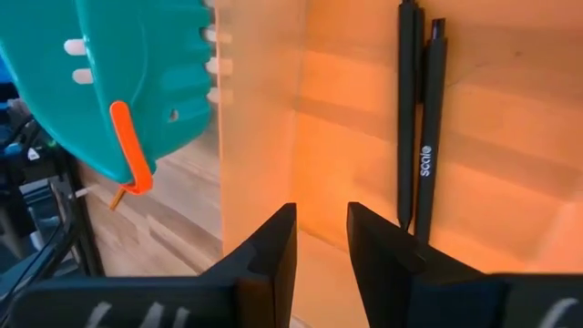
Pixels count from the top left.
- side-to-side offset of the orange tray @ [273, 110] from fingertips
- 1.1 inches left, approximately.
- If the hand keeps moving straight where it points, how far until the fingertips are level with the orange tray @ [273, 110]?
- Something like 4.4 inches.
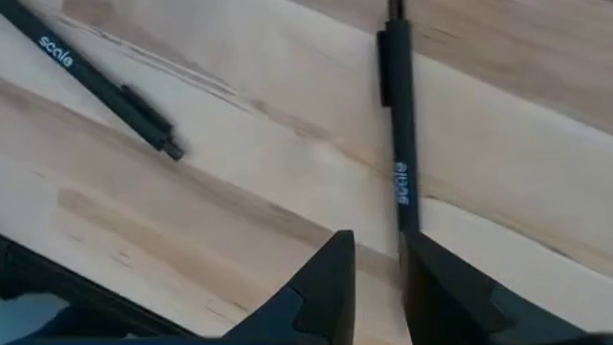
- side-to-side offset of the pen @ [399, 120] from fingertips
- 0.5 inches right, approximately.
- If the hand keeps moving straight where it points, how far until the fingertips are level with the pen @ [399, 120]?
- Something like 3.1 inches.
